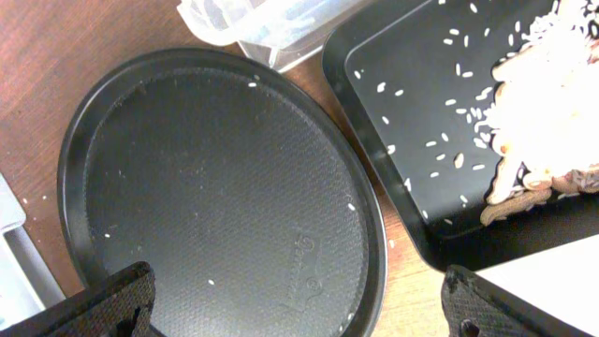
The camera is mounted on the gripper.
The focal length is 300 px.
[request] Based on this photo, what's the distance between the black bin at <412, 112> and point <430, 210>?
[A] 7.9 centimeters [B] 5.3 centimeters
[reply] [A]
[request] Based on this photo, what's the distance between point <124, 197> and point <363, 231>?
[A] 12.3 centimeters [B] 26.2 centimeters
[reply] [B]
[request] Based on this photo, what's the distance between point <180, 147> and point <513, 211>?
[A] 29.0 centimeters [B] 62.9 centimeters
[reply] [A]
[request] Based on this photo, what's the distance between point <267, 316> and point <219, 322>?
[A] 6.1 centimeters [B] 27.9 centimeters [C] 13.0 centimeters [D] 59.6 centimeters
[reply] [A]
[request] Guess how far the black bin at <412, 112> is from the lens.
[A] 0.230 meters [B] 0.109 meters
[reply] [A]
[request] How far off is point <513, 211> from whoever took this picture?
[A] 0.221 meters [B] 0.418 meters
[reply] [A]
